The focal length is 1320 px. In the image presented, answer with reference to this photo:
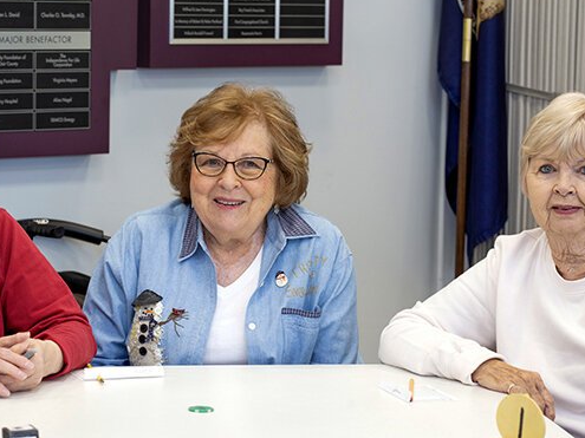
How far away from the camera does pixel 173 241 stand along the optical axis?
2756mm

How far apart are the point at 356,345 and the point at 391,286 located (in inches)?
69.5

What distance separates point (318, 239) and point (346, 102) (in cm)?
164

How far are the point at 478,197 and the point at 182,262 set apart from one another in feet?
6.06

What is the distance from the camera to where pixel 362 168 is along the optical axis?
14.6 ft

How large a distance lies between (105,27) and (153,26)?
0.50 ft

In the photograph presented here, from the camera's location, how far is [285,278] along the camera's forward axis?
2.74 metres

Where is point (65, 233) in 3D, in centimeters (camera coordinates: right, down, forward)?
(-64, 4, 369)

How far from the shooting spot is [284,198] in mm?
2800

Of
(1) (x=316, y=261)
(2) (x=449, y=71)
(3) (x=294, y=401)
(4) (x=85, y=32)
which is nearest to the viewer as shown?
(3) (x=294, y=401)

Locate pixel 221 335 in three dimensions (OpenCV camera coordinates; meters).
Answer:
(-0.15, 0.24, 2.70)

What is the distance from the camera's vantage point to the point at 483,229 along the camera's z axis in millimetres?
4363

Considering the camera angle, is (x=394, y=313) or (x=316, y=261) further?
(x=394, y=313)

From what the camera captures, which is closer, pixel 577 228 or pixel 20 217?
pixel 577 228

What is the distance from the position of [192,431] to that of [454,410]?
484mm

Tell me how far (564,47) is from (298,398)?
6.85ft

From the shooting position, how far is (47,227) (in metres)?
3.66

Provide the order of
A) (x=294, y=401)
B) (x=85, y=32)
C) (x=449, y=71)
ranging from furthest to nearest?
1. (x=449, y=71)
2. (x=85, y=32)
3. (x=294, y=401)

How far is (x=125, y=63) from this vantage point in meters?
3.84

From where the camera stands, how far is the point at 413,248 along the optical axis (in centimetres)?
460

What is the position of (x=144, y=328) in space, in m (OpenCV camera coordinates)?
(-0.30, 0.22, 2.67)

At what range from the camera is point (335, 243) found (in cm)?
281
